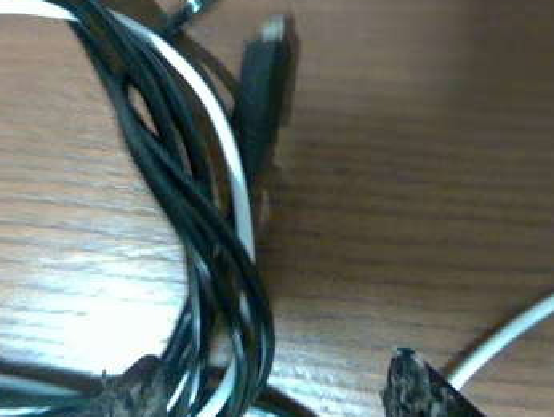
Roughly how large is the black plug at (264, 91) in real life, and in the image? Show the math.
Actual size ≈ 4.2 cm
Opposite edges: (248, 183), (278, 16)
Size in the image = √((278 − 248)² + (183 − 16)²) = 170 px
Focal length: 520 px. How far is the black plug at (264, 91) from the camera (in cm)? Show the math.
Depth = focal length × actual size / size in the image = 520 × 4.2 / 170 = 12.8 cm
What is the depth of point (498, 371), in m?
0.129
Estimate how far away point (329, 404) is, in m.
0.133
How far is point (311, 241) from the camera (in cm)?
13.1
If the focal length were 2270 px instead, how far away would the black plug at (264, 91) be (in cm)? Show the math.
Depth = focal length × actual size / size in the image = 2270 × 4.2 / 170 = 56.1 cm
